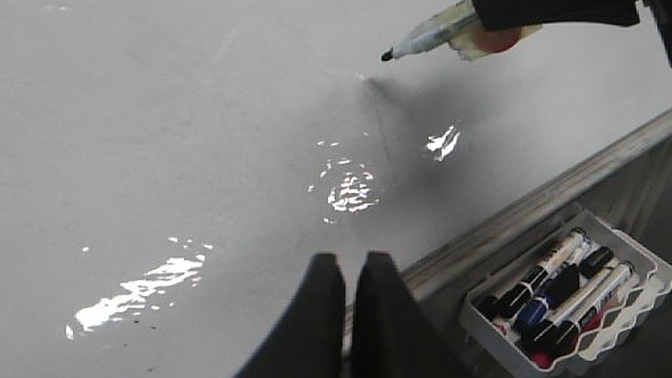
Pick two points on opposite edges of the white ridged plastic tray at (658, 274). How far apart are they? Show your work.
True size ≈ 11.5 cm
Edges: (525, 253), (615, 344)
Size in pixels = √((615 - 525)² + (344 - 253)²) = 128 px
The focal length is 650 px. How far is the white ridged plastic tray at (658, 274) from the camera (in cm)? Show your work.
Distance from the camera = focal length × true size / size in pixels = 650 × 11.5 / 128 = 58.4 cm
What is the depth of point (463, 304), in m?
0.540
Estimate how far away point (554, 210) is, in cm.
43.3
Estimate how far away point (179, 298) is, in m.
0.284
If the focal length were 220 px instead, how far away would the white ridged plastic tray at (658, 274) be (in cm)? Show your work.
Distance from the camera = focal length × true size / size in pixels = 220 × 11.5 / 128 = 19.8 cm
